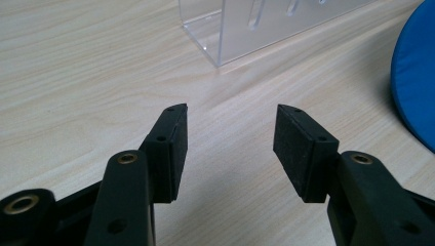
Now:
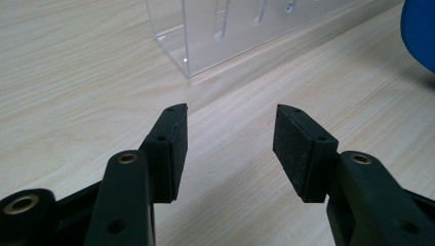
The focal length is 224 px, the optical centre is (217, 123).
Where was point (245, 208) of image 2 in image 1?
[279, 200]
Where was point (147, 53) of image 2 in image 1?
[174, 40]
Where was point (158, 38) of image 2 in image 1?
[185, 26]
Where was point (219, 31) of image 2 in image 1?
[253, 18]
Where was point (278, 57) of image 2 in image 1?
[308, 50]
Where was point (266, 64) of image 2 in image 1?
[296, 55]
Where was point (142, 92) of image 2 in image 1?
[171, 79]
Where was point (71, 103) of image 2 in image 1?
[100, 87]
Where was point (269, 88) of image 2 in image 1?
[299, 80]
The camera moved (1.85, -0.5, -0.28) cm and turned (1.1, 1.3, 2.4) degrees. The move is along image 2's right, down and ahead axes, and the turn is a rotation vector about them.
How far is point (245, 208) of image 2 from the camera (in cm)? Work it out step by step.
In image 1: (279, 200)
Lens distortion: small
With the camera's turn undone = (279, 200) rotated by (-1.1, -1.3, -2.4) degrees = (277, 202)
Shift in x = 277 - 245 = 32 px
Pixels from centre = 277 - 217 = 60 px
Depth = (focal length * move right - pixels from centre * move ahead) / shift = (224 * 1.85 - 60 * (-0.28)) / 32 = (414.4 - (-16.8)) / 32 = 431.2 / 32 = 13.5 cm
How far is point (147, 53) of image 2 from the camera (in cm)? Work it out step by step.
In image 1: (174, 40)
Lens distortion: small
With the camera's turn undone = (174, 40) rotated by (-1.1, -1.3, -2.4) degrees = (166, 46)
Shift in x = 166 - 147 = 19 px
Pixels from centre = 166 - 217 = -51 px
Depth = (focal length * move right - pixels from centre * move ahead) / shift = (224 * 1.85 - (-51) * (-0.28)) / 19 = (414.4 - 14.28) / 19 = 400.12 / 19 = 21.1 cm
